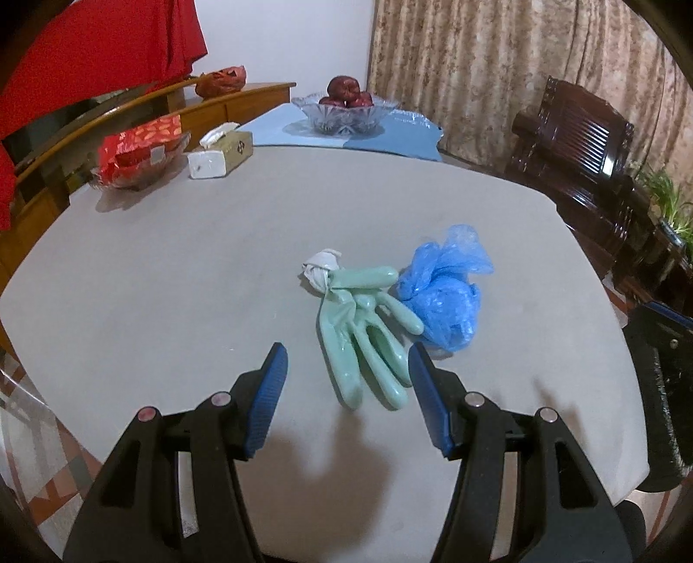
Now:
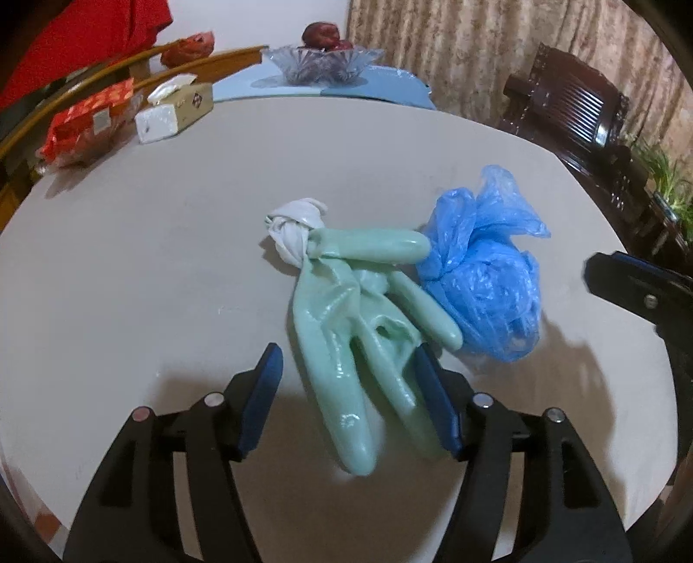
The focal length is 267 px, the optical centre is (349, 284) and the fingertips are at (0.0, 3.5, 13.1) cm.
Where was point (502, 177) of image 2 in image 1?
[466, 232]
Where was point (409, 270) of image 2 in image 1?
[393, 292]
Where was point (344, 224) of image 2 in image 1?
[354, 262]
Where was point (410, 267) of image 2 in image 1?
[393, 291]
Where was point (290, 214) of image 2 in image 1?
[316, 262]
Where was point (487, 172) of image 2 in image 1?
[450, 230]
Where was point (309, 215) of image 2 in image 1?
[329, 261]
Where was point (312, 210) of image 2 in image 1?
[331, 258]
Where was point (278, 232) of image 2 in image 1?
[310, 274]
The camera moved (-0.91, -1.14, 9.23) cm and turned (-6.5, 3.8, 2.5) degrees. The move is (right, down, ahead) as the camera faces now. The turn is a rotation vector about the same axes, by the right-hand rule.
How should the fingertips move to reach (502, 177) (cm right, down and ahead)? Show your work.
In image 1: (466, 232)
Lens distortion: too large to triangulate
Estimated depth: about 14.9 cm
Right of the camera: about 10.4 cm
Down from the camera: about -7.3 cm
From the fingertips = (right, down, depth) - fingertips = (10.4, -7.3, 14.9) - (0.0, 3.5, 13.1) = (10.4, -10.8, 1.8) cm
If I closed now, would that point be between the fingertips? no
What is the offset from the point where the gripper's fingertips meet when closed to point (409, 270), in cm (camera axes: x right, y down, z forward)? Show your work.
In image 1: (393, 292)
Lens distortion: small
Without the rotation = (393, 292) rotated by (6.5, -3.8, -2.5) degrees = (375, 260)
Disparity in x = 375 - 409 = -34 px
Pixels from centre = 375 - 349 = 26 px
Depth = (focal length * move right - pixels from centre * move ahead) / disparity = (267 * (-0.91) - 26 * 9.23) / (-34) = (-242.97 - 239.98) / (-34) = -482.95 / (-34) = 14.2 cm
Right of the camera = (x - centre x) * depth / focal length = (409 - 349) * 14.2 / 267 = 3.2 cm
Down from the camera = (y - centre y) * depth / focal length = (270 - 284) * 14.2 / 267 = -0.7 cm
From the fingertips = (right, down, depth) - fingertips = (3.2, -0.7, 14.2) - (0.0, 3.5, 13.1) = (3.2, -4.2, 1.1) cm
If I closed now, would that point be between the fingertips? no
